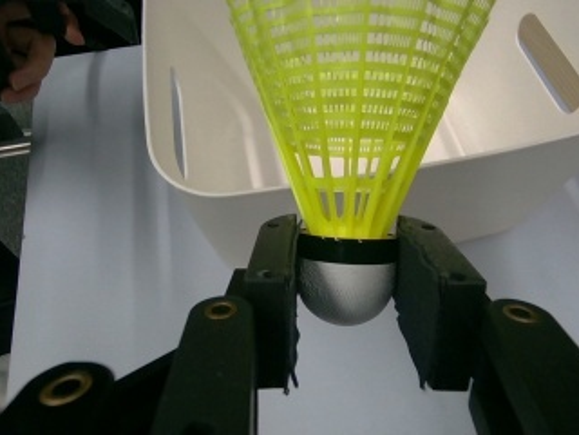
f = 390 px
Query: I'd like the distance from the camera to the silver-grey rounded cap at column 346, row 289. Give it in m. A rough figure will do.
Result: About 0.09 metres.
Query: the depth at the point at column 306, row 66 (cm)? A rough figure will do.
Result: About 8 centimetres.
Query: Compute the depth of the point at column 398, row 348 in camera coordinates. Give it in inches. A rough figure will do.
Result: About 11 inches.
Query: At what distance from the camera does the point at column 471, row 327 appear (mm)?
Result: About 72 millimetres.
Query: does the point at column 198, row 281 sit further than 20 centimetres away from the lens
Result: Yes.
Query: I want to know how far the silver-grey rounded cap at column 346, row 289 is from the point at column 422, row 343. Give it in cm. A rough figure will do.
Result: About 2 centimetres.
